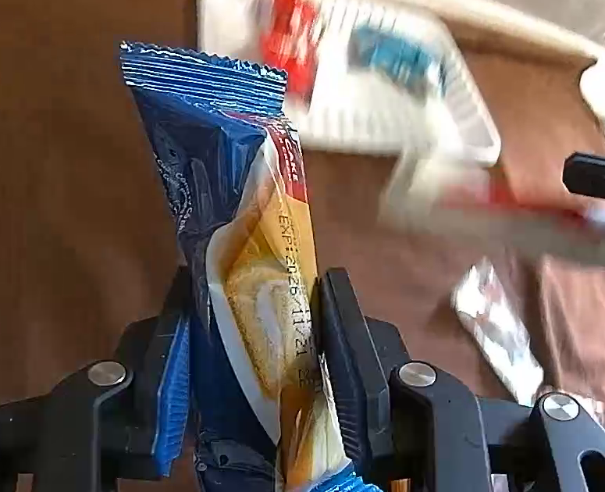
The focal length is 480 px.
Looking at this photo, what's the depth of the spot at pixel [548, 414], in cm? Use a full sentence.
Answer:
As far as I can tell, the spot at pixel [548, 414] is 7.0 cm from the camera.
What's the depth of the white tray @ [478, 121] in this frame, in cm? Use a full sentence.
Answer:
The white tray @ [478, 121] appears at a camera distance of 47.5 cm.
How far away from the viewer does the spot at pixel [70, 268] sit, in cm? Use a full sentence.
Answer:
The spot at pixel [70, 268] appears at a camera distance of 28.2 cm.
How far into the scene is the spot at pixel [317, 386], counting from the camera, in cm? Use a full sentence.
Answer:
The picture puts the spot at pixel [317, 386] at a depth of 10.4 cm.
